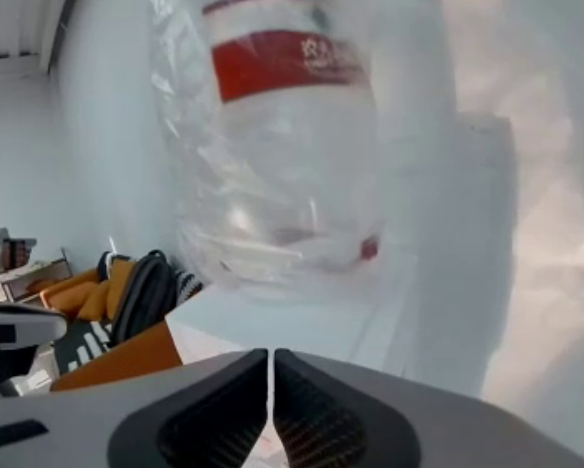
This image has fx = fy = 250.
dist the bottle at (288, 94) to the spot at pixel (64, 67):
291 centimetres
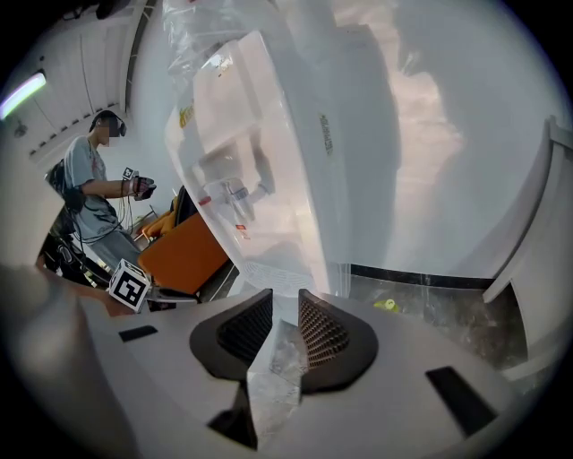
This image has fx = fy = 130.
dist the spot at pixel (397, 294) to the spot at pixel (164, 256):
128 centimetres
